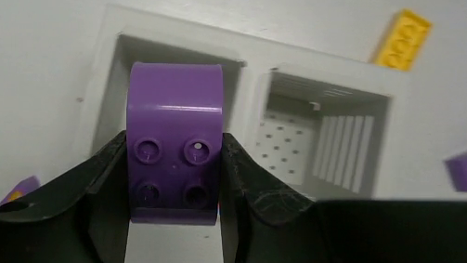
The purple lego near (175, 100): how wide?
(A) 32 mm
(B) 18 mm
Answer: (A)
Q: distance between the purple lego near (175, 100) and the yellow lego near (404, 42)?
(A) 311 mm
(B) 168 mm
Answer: (A)
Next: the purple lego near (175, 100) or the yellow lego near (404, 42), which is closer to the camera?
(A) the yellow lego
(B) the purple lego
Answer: (B)
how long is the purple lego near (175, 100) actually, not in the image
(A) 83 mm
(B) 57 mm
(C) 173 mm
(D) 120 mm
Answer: (B)
